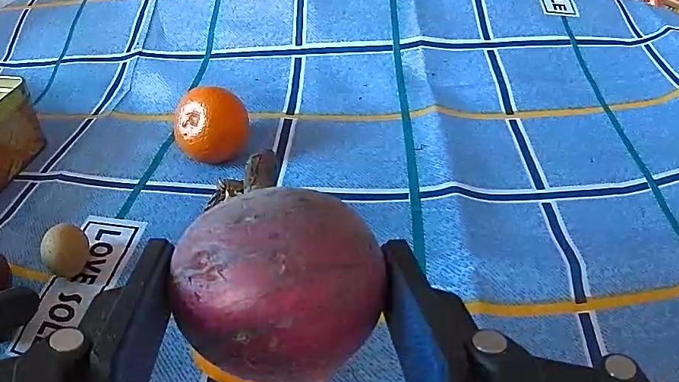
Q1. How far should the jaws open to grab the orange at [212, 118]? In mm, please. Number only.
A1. 45

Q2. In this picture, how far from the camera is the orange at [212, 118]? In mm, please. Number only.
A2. 264

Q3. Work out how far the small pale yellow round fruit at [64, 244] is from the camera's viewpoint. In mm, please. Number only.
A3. 201

